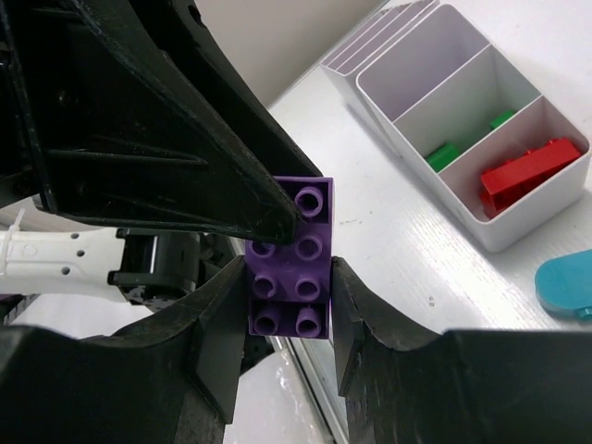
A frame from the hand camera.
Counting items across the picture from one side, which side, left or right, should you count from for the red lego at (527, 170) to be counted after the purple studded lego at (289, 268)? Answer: left
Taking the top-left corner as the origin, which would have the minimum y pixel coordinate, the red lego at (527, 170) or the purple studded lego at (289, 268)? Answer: the red lego
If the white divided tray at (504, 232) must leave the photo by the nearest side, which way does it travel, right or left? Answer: right
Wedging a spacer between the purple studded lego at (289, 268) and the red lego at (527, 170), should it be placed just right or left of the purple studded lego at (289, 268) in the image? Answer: right
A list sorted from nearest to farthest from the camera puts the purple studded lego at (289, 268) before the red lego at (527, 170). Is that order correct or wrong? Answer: correct
